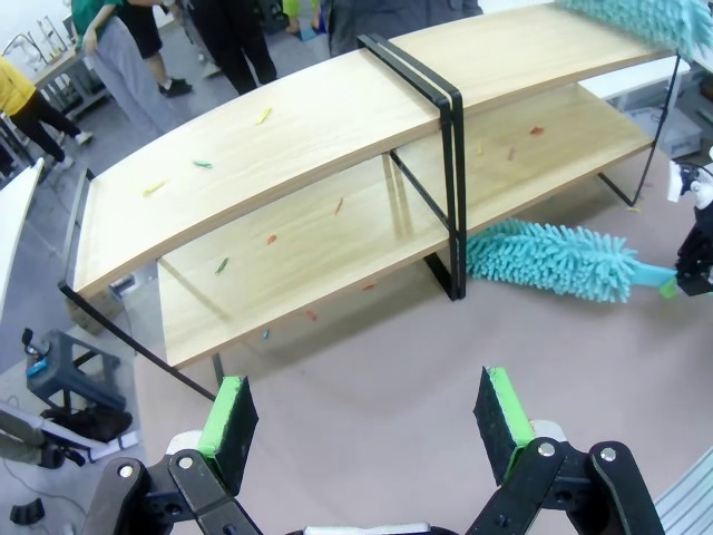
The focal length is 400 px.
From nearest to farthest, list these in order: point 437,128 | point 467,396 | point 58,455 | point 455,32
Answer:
1. point 437,128
2. point 455,32
3. point 467,396
4. point 58,455

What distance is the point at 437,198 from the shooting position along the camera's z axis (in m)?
0.54

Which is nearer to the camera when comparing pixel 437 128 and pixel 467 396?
pixel 437 128

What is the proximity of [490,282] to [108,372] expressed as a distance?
5.852ft

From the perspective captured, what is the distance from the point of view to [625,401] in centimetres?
47.2

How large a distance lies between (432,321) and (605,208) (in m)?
0.40

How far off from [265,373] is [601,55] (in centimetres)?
65.8

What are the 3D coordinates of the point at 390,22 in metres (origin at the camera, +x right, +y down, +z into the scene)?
(0.074, -0.551, 0.769)

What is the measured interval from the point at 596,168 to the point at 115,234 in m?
0.62

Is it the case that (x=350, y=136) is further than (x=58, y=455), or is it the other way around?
(x=58, y=455)

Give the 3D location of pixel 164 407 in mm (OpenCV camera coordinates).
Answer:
(-334, 232, 622)

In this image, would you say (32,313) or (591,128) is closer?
(591,128)

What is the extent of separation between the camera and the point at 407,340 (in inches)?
23.83

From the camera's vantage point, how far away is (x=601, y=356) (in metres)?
0.52

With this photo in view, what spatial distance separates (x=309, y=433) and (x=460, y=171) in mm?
413

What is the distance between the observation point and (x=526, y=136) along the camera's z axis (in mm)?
566

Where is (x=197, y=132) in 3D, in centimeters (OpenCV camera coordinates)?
(-18.6, -16.6, 43.0)

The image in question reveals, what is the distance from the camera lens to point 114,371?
5.393ft

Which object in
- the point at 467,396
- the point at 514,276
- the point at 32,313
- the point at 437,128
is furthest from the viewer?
the point at 32,313

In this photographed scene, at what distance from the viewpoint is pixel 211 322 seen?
502mm

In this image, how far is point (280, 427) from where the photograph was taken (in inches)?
22.44

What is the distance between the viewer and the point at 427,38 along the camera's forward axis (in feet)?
1.47

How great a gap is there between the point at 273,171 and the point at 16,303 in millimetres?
2943
